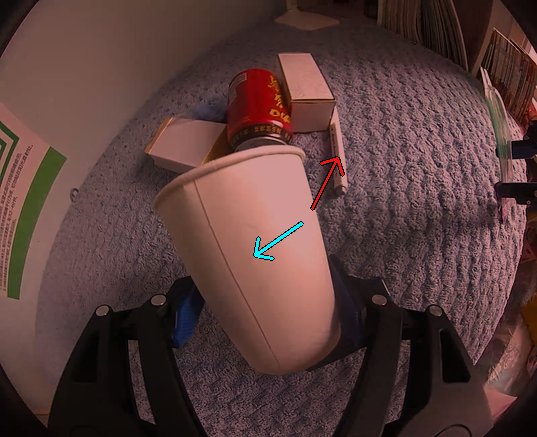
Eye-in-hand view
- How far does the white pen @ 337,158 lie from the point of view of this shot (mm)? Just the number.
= 182
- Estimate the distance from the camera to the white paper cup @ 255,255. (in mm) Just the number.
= 68
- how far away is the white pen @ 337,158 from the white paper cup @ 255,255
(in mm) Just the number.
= 150
